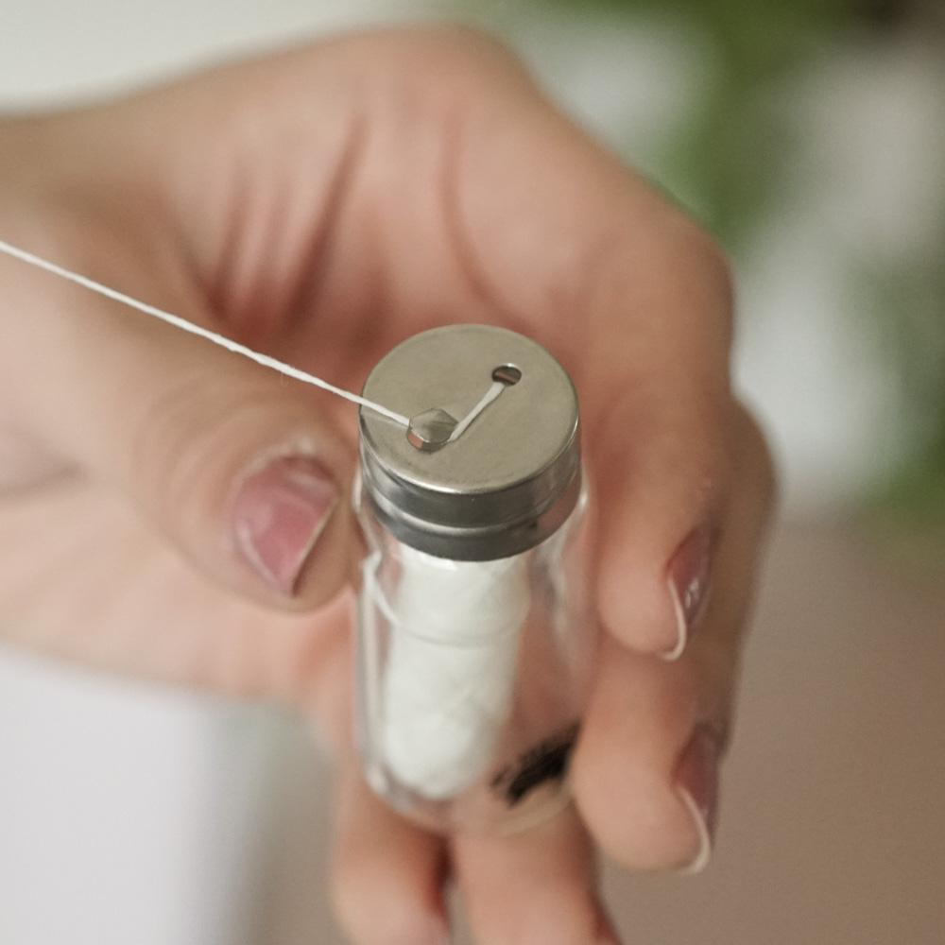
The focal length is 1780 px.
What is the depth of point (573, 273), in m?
0.224
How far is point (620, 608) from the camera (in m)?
0.182
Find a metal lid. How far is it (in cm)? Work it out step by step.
Pixel: (489, 452)
Edge pixels: (456, 325), (487, 559)
Span in pixels = sqrt((487 - 456)**2 + (559 - 325)**2) = 236 px
Actual span ~ 2.1 cm
Depth = focal length * actual span / span in pixels = 1780 * 2.1 / 236 = 15.8 cm
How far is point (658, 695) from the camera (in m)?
0.193
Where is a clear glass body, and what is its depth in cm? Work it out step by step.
Pixel: (473, 677)
Edge pixels: (459, 830), (482, 563)
Span in pixels = sqrt((482 - 459)**2 + (830 - 563)**2) = 268 px
Actual span ~ 2.8 cm
Depth = focal length * actual span / span in pixels = 1780 * 2.8 / 268 = 18.6 cm
